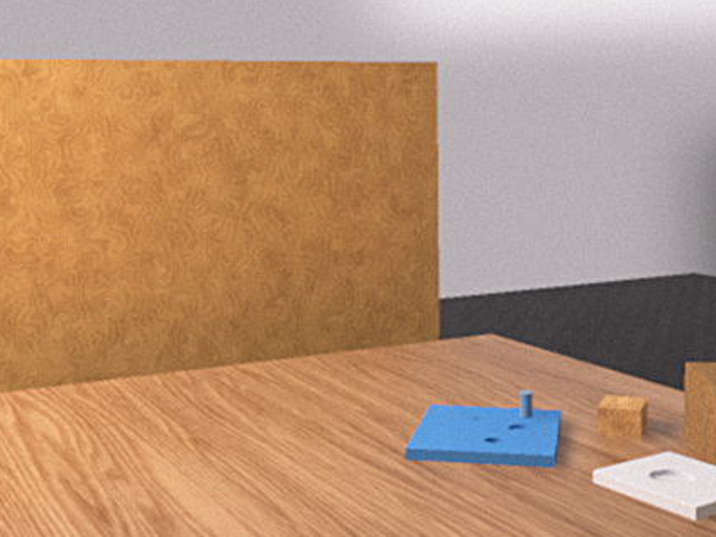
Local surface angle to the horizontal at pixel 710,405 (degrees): 90 degrees
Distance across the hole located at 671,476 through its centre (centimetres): 3 cm
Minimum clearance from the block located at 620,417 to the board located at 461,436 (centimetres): 3 cm
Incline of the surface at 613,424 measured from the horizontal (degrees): 90 degrees
